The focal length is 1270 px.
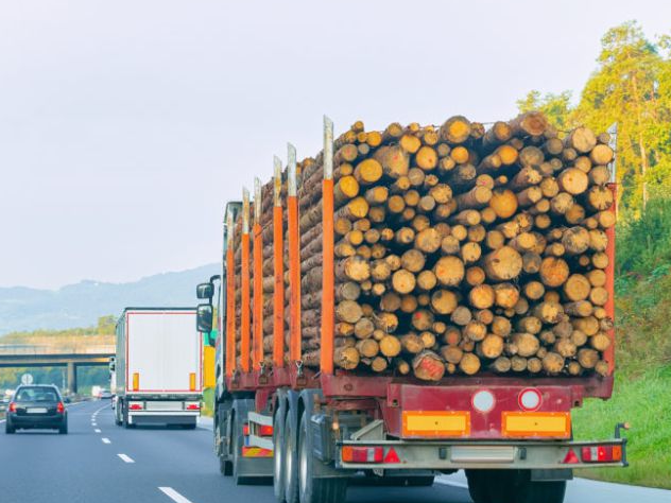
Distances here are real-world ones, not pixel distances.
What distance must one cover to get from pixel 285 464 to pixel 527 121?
4.60 meters

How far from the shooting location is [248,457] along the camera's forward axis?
16217mm

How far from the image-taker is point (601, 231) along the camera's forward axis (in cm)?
1147

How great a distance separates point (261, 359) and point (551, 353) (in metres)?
4.54

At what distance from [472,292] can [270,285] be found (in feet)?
13.1

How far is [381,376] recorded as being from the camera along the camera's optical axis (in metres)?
11.3

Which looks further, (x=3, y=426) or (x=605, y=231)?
(x=3, y=426)

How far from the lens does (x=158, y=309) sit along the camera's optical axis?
37.9m

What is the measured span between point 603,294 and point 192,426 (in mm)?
29403

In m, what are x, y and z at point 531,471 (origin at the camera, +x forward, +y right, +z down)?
(11.53, 1.78, 2.00)

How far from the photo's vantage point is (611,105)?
74.7m

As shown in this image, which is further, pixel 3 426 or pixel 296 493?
pixel 3 426

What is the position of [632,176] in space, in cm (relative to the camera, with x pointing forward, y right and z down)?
(7834, 1826, -460)

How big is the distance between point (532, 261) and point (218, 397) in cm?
897

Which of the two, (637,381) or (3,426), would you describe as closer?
(637,381)

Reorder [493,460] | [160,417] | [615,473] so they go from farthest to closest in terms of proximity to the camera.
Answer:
[160,417], [615,473], [493,460]

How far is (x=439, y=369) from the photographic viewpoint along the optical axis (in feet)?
35.9

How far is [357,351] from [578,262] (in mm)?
2212

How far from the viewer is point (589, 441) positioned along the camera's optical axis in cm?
1115

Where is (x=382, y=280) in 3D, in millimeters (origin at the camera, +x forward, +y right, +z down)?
(11151, 414, 256)

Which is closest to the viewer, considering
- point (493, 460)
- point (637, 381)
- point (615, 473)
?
point (493, 460)

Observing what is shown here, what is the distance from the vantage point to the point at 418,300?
1121cm

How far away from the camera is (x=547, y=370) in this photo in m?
11.3
